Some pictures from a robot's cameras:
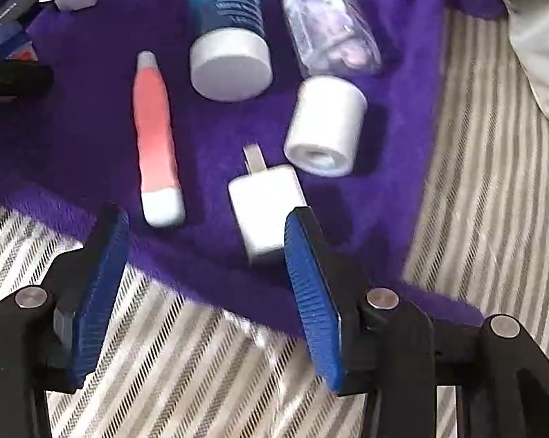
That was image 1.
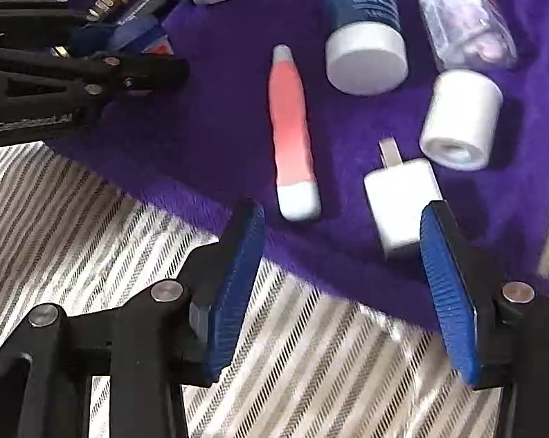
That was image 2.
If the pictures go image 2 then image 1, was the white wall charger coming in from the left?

No.

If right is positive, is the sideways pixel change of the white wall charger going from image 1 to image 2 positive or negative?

Positive.

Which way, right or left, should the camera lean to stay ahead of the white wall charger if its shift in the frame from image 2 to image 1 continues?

Left.

